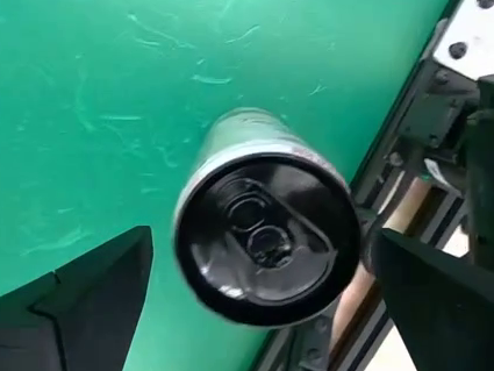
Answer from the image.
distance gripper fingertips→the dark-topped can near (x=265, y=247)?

approx 1.4 cm

